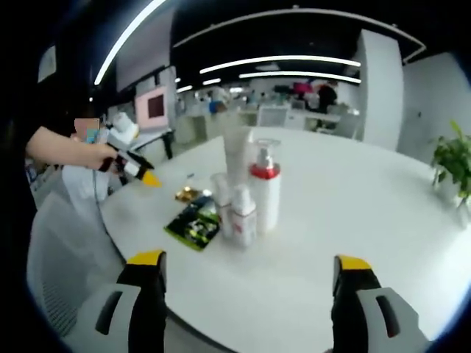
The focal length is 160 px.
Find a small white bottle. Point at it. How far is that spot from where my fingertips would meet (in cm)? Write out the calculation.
Where the fingertips would meet: at (257, 247), depth ~ 12.8 cm
Small white bottle: at (244, 209), depth ~ 20.7 cm
Forward = object depth - fingertip depth = 20.7 - 12.8 = 7.9 cm
Right of the fingertips ~ -1.1 cm
Down from the fingertips ~ -2.0 cm
Straight-line distance = sqrt(forward**2 + right**2 + down**2) = sqrt(7.9**2 + (-1.1)**2 + (-2.0)**2) = 8.2 cm
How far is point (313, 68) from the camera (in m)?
3.18
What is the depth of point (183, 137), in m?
3.46
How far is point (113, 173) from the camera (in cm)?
29.5
